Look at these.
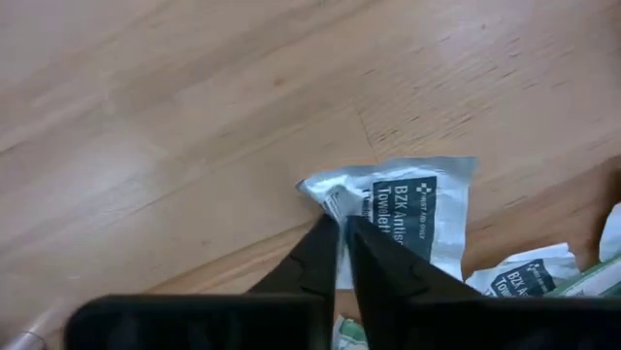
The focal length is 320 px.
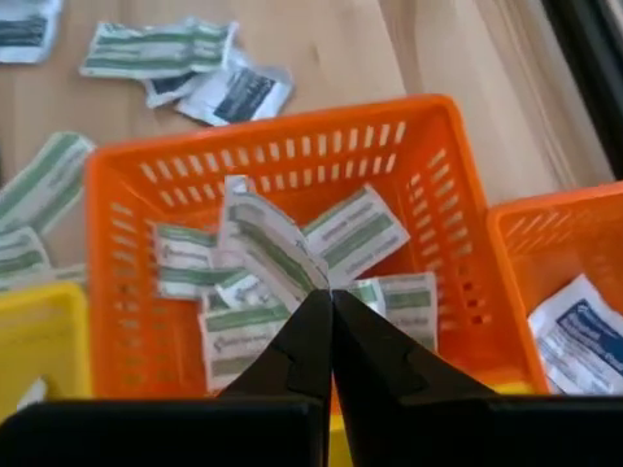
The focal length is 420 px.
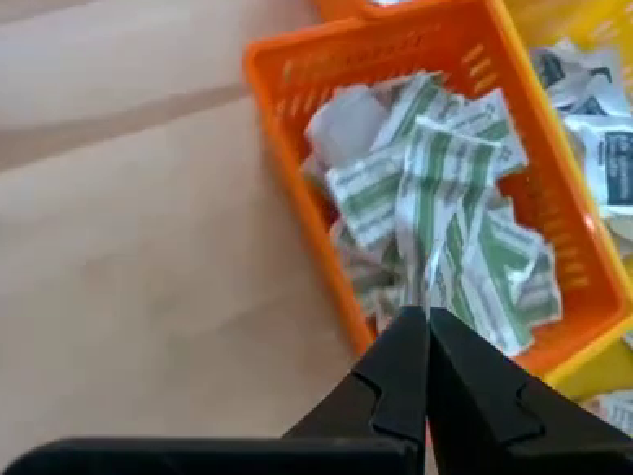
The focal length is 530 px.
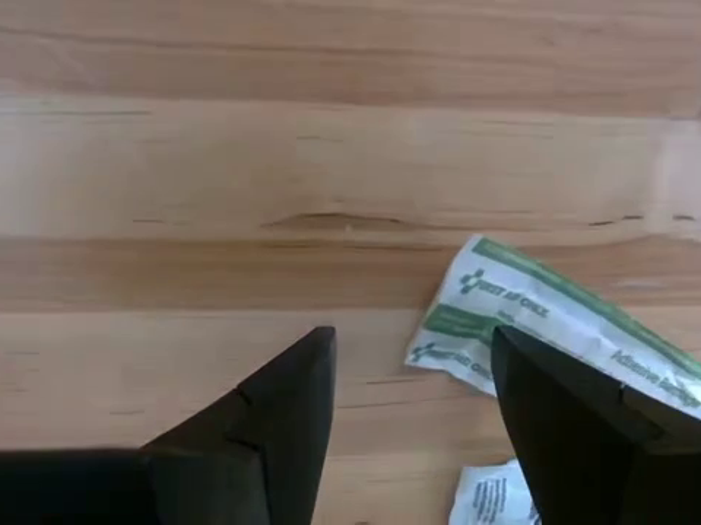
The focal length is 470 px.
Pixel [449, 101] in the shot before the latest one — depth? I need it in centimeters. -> Estimated at 22.0 centimetres.
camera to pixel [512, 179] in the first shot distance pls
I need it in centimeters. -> 9.2 centimetres, roughly.
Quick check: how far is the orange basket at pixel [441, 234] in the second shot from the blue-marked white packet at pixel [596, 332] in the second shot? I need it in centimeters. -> Just about 8.8 centimetres.
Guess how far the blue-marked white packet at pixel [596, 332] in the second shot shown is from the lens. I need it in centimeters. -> I'd say 19.7 centimetres.
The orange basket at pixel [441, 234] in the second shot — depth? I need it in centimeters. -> I'd estimate 18.6 centimetres.
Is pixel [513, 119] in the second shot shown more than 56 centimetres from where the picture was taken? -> No.
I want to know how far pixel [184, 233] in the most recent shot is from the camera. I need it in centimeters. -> Maybe 9.3 centimetres.
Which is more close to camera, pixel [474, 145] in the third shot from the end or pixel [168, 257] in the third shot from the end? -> Pixel [168, 257] in the third shot from the end is closer to the camera.
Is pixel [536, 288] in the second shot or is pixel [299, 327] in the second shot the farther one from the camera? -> Probably pixel [536, 288] in the second shot.
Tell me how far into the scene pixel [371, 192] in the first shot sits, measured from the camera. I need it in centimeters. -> Roughly 9.5 centimetres from the viewpoint.
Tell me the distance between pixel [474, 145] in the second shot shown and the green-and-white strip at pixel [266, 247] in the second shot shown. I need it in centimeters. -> Just about 12.2 centimetres.
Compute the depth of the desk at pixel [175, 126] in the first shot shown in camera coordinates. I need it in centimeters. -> Close to 8.8 centimetres.
